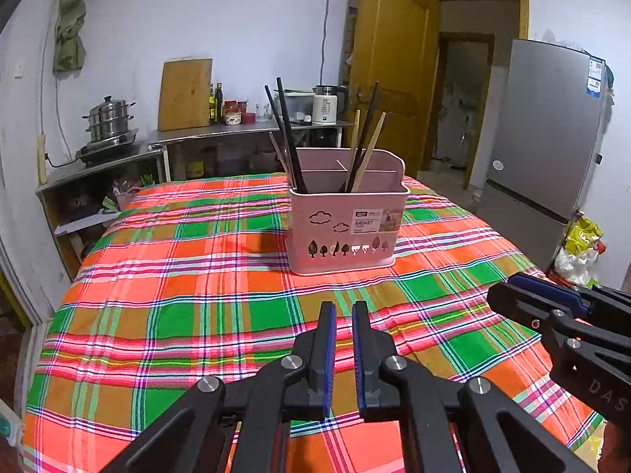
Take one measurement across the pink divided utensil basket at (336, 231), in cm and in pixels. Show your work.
Real size ≈ 13.9 cm
Opposite edges: (290, 210), (402, 215)
Size in pixels = sqrt((402 - 290)^2 + (215 - 210)^2) = 112 px
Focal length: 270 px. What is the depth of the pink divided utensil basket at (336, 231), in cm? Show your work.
Distance = focal length * real size / size in pixels = 270 * 13.9 / 112 = 33.5 cm
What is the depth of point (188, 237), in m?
0.369
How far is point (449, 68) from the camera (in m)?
3.065
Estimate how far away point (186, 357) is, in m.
0.208
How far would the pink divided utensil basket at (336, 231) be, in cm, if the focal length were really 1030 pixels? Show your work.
Distance = focal length * real size / size in pixels = 1030 * 13.9 / 112 = 127.8 cm
